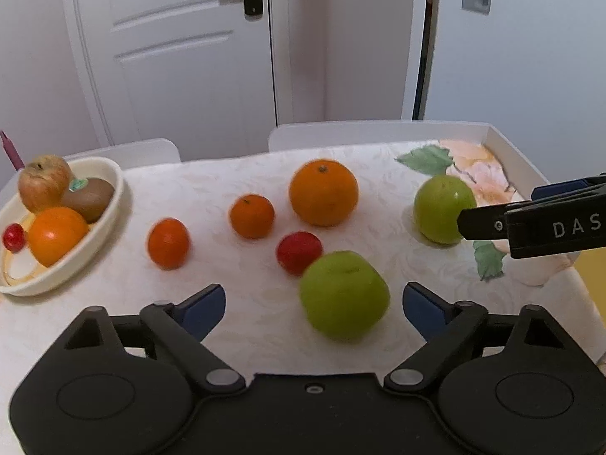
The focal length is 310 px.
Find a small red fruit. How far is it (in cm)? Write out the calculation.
Pixel: (299, 252)
Edge pixels: (281, 267), (314, 235)
Size in the image = √((314 - 281)² + (267 - 235)²) = 46 px
True size ≈ 3.2 cm
Distance from the camera = focal length · true size / size in the image = 310 · 3.2 / 46 = 21.6 cm
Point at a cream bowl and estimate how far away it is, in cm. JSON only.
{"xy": [64, 276], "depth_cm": 19.4}
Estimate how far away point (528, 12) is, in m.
0.294
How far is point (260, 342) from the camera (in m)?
0.185
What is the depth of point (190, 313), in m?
0.108
